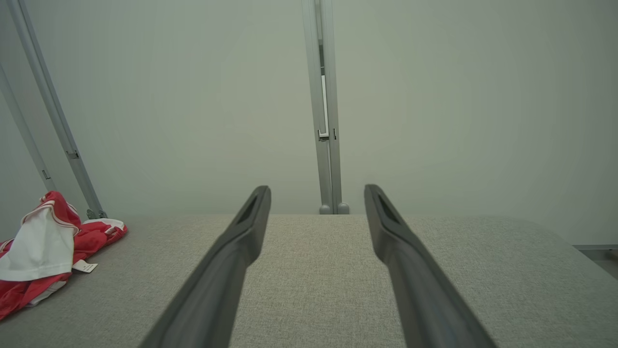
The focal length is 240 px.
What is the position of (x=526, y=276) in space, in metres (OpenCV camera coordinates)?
(0.281, 0.134, 0.295)

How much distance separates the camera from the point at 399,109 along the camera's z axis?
0.642m

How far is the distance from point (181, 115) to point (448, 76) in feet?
2.497

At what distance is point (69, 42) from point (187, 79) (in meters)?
0.408

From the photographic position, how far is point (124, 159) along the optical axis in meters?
0.803

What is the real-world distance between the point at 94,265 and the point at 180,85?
526 millimetres

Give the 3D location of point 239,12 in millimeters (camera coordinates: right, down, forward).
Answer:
(-184, -423, 619)

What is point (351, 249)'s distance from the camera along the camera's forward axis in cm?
36.8

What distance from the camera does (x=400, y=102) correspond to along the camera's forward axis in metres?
0.636

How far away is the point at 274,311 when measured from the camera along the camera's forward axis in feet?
0.886

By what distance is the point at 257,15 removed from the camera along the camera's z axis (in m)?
0.617

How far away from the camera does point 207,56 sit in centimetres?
66.6

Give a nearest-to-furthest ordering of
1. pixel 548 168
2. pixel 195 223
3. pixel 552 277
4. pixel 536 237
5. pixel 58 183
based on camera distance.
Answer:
1. pixel 552 277
2. pixel 536 237
3. pixel 195 223
4. pixel 548 168
5. pixel 58 183

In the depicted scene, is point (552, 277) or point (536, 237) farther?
point (536, 237)

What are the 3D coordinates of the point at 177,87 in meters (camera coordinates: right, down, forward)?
(-0.395, -0.254, 0.704)

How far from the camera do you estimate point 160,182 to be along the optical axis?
2.674 ft

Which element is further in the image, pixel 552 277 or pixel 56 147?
pixel 56 147

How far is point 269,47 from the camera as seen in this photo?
0.640 meters

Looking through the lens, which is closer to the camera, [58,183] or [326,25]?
[326,25]

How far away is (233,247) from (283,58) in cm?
66.2

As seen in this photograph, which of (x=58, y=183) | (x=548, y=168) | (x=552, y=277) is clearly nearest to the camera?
(x=552, y=277)

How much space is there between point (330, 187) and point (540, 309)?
552mm

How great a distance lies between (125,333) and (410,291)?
0.343 m
